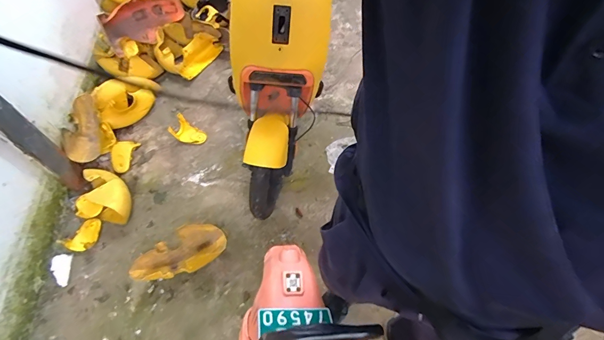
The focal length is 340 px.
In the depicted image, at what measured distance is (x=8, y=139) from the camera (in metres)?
1.284

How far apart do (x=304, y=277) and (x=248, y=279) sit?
0.472 meters

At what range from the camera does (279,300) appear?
0.883 meters

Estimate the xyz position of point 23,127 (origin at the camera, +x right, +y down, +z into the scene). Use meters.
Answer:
(-1.125, -0.173, 1.385)

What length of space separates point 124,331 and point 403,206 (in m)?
1.325

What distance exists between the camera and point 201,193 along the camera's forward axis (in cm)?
158.8

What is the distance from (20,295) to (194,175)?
2.541 ft

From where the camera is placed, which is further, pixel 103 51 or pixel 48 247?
pixel 103 51

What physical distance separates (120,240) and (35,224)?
0.309 metres

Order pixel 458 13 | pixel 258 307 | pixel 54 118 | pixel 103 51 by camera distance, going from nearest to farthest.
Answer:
pixel 458 13
pixel 258 307
pixel 54 118
pixel 103 51

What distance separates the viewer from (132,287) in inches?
52.51

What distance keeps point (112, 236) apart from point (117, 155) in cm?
39.3

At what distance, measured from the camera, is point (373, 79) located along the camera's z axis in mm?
278

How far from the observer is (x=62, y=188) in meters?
1.537

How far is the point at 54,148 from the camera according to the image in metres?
1.526

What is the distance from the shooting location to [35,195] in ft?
4.524

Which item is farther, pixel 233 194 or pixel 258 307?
pixel 233 194

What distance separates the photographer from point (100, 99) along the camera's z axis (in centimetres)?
177.8

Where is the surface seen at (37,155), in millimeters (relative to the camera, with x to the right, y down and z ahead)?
(-1095, -61, 1415)

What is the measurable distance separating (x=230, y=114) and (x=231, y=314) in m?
1.047

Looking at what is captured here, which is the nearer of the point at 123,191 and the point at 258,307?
the point at 258,307

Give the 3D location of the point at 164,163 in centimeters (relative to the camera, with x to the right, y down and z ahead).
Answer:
(-67.8, -3.0, 169.5)

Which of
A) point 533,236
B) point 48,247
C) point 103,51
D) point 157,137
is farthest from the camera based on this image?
point 103,51
